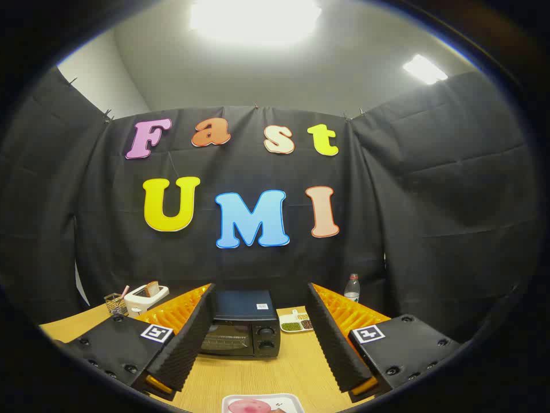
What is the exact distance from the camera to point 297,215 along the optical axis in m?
0.944

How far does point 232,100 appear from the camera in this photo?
2040 millimetres

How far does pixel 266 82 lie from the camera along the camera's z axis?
1.823 m

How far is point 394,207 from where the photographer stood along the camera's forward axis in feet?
2.653

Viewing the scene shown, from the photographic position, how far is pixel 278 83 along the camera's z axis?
182.4cm

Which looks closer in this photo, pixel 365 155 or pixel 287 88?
pixel 365 155

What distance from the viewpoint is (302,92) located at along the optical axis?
75.15 inches

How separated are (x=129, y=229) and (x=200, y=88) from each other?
7.293ft

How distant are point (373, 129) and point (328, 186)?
0.555 meters

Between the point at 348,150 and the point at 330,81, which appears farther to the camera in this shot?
the point at 330,81

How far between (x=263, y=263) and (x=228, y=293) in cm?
35.0

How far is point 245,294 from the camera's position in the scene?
506mm

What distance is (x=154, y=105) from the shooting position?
197.7cm

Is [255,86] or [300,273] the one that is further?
[255,86]

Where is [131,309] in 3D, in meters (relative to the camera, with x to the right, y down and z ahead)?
(-0.443, 0.362, 0.363)

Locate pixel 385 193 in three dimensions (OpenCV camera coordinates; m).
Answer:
(0.588, -0.087, 0.872)

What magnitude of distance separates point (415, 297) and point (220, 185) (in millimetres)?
1126
